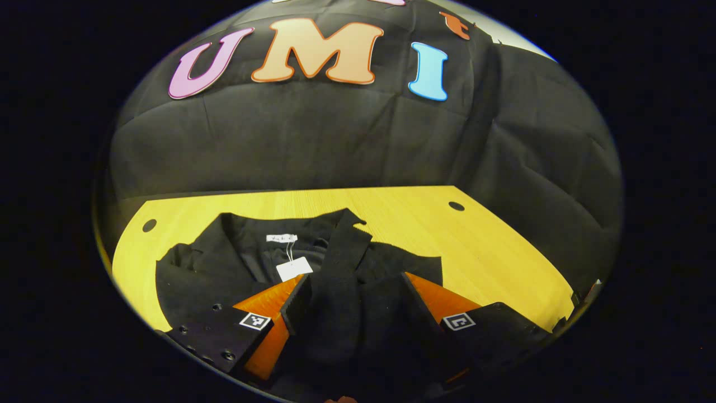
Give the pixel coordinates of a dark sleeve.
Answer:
(342, 279)

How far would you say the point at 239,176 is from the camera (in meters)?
0.404

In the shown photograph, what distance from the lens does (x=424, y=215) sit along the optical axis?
403 millimetres

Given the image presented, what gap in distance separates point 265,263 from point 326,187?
35.1cm

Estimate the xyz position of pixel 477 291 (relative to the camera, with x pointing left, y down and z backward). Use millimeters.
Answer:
(-206, 172, -218)

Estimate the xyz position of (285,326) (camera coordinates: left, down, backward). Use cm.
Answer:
(3.8, 7.4, -6.6)

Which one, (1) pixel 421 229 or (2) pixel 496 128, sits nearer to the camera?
(1) pixel 421 229

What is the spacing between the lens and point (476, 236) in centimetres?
36.0

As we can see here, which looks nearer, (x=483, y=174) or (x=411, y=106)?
(x=411, y=106)

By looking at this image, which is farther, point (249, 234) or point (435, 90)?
point (435, 90)

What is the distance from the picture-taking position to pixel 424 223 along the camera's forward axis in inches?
14.70

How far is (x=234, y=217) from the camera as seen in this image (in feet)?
0.872

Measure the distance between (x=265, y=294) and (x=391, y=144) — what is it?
1.638ft

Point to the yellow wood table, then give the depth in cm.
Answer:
(491, 247), 33.0 cm

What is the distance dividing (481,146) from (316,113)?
1.896 feet

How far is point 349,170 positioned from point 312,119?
0.204m

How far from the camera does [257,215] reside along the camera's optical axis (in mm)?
304

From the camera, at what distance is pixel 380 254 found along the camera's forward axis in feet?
0.875

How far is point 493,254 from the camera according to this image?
30.6 cm
